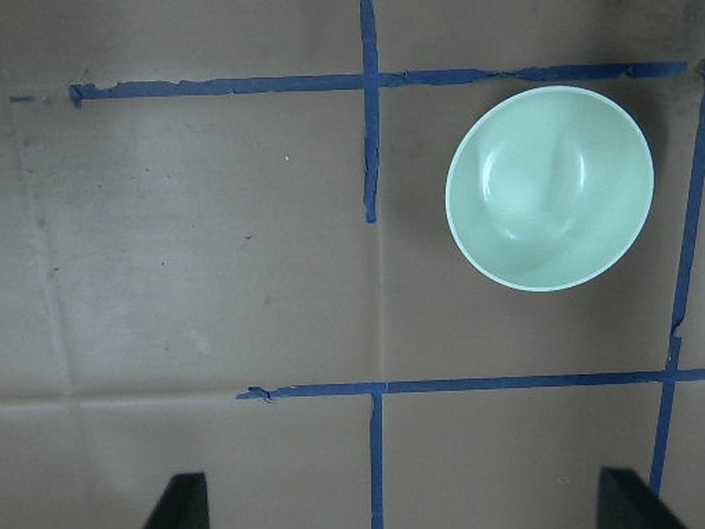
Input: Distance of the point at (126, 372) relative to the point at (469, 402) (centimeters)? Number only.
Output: 27.5
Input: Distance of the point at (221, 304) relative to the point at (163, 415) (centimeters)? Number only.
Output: 11.0
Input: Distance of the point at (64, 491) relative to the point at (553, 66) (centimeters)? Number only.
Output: 51.4
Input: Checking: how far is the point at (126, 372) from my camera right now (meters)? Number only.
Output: 0.506
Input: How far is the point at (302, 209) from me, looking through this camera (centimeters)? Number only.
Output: 46.5
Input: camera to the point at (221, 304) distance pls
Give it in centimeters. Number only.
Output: 48.8
